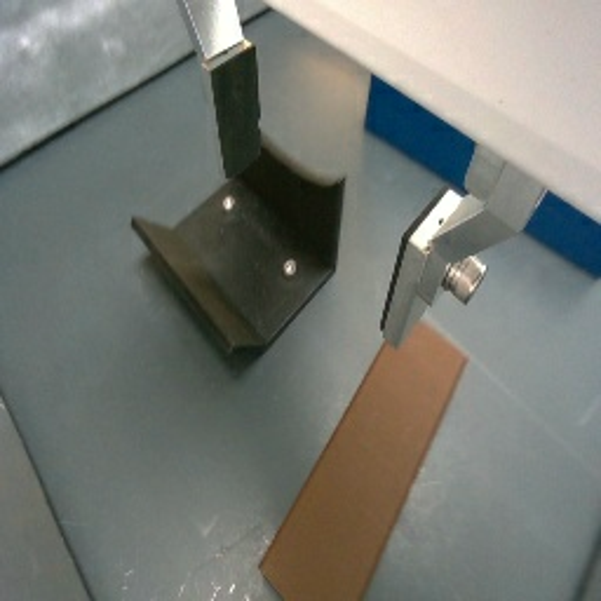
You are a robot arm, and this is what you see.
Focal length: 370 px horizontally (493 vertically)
(1) the depth at the point at 116,437?
1) 43 cm
2) 24 cm
Solution: 2)
(2) Please determine how far apart the point at 550,240 and the point at 308,111 are.
1) 8 cm
2) 24 cm
3) 42 cm
4) 14 cm
Solution: 2)
(3) Find the depth of the point at 484,569.
1) 41 cm
2) 10 cm
3) 5 cm
4) 21 cm
Solution: 4)
(4) Depth to the point at 308,111, please.
1) 59 cm
2) 39 cm
3) 134 cm
4) 89 cm
Solution: 2)
(5) Looking at this photo, what's the depth of the point at 31,402?
1) 25 cm
2) 111 cm
3) 53 cm
Solution: 1)
(6) Next, the distance between the point at 191,463 and the point at 116,437.
1) 12 cm
2) 5 cm
3) 1 cm
4) 2 cm
Solution: 2)
(7) depth from camera for the point at 289,66
1) 43 cm
2) 12 cm
3) 22 cm
Solution: 1)
